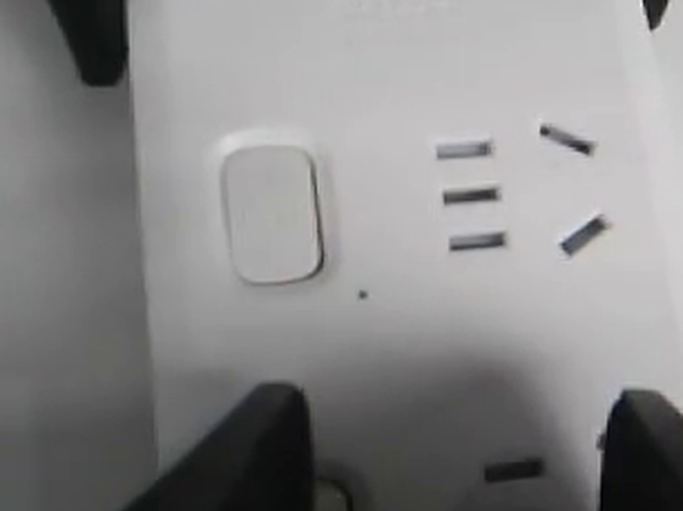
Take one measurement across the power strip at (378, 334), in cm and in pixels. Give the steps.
Physical size ≈ 6.5 cm
Endpoints: (152, 348), (676, 317)
Size in pixels = √((676 - 152)² + (348 - 317)²) = 525 px
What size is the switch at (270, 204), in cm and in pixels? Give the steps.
Physical size ≈ 1.7 cm
Endpoints: (264, 145), (279, 283)
Size in pixels = √((279 - 264)² + (283 - 145)²) = 139 px
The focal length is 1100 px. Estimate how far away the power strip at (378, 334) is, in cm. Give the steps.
Distance from the camera = focal length × physical size / size in pixels = 1100 × 6.5 / 525 = 13.6 cm
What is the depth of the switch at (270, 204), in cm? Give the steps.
Distance from the camera = focal length × physical size / size in pixels = 1100 × 1.7 / 139 = 13.5 cm
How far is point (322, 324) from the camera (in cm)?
13.3
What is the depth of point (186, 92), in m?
0.138
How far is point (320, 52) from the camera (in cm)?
14.2
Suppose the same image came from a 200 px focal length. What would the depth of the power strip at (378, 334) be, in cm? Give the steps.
Distance from the camera = focal length × physical size / size in pixels = 200 × 6.5 / 525 = 2.5 cm
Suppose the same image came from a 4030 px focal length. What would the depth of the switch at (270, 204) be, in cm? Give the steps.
Distance from the camera = focal length × physical size / size in pixels = 4030 × 1.7 / 139 = 49.3 cm
